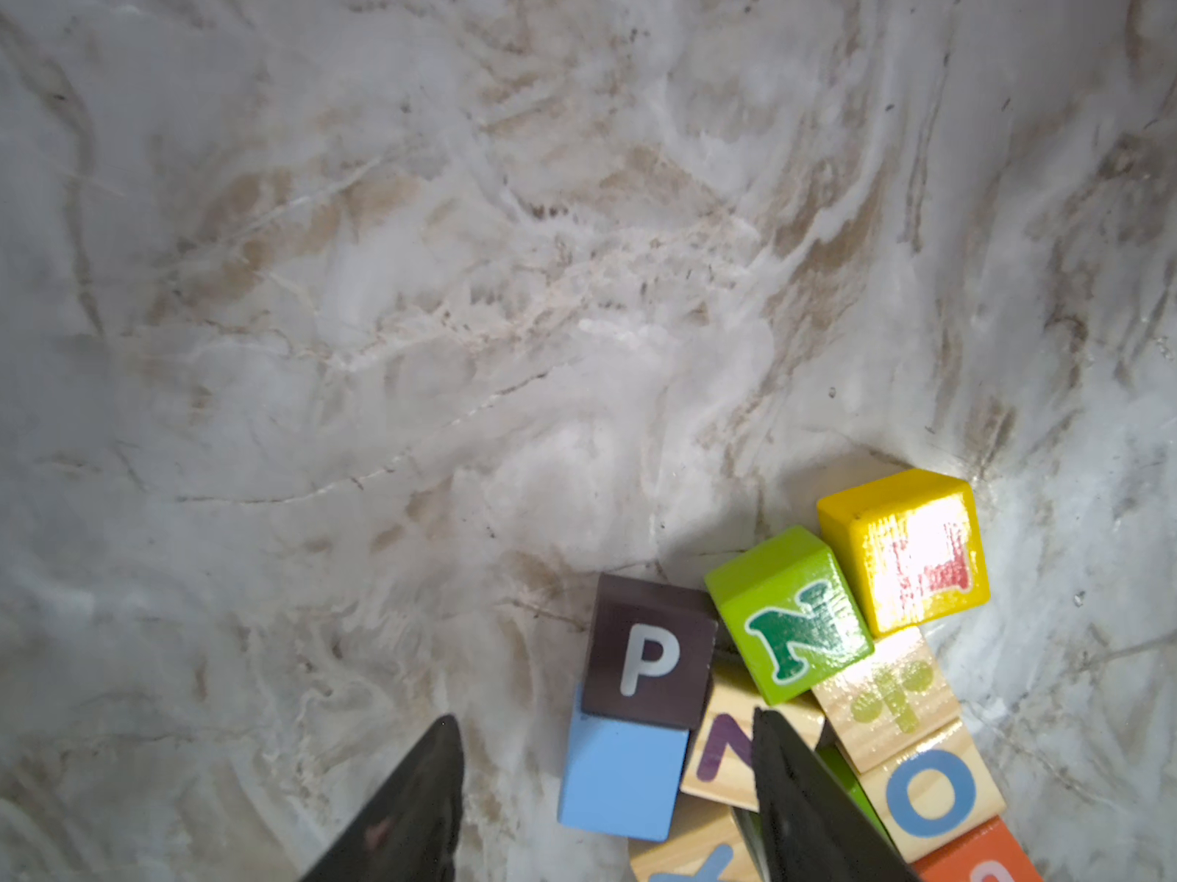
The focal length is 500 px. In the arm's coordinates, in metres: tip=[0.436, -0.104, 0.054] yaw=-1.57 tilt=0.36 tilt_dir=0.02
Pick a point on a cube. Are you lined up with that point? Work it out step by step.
Cube: at (653, 622)
Spot straight below the gripper: (614, 665)
Offset right in the image ≈ 0.010 m
Offset up in the image ≈ 0.010 m
Image right, in the arm's axes = (cos(yaw), sin(yaw)) = (cos(-1.57), sin(-1.57)) = (0.001, -1.000)
Image up, in the arm's axes = (-sin(yaw), cos(yaw)) = (1.000, 0.001)
Move = offset right * image right + offset up * image up = 0.010 * (0.001, -1.000) + 0.010 * (1.000, 0.001) = (0.010, -0.010) m
Goal = tip + move = (0.436, -0.104) + (0.010, -0.010) = (0.446, -0.114) m
Distance to move = sqrt(0.010^2 + (-0.010)^2) = 0.014 m
Lined up (within 0.02 m)? 0.014 < 0.02, so yes
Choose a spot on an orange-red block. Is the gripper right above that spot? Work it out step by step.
Orange-red block: at (986, 855)
Spot straight below the gripper: (614, 665)
Offset right in the image ≈ 0.099 m
Offset up in the image ≈ -0.052 m
Image right, in the arm's axes = (cos(yaw), sin(yaw)) = (cos(-1.57), sin(-1.57)) = (0.001, -1.000)
Image up, in the arm's axes = (-sin(yaw), cos(yaw)) = (1.000, 0.001)
Move = offset right * image right + offset up * image up = 0.099 * (0.001, -1.000) + (-0.052) * (1.000, 0.001) = (-0.052, -0.099) m
Goal = tip + move = (0.436, -0.104) + (-0.052, -0.099) = (0.384, -0.203) m
Distance to move = sqrt((-0.052)^2 + (-0.099)^2) = 0.112 m
Lined up (within 0.02 m)? 0.112 >= 0.02, so no
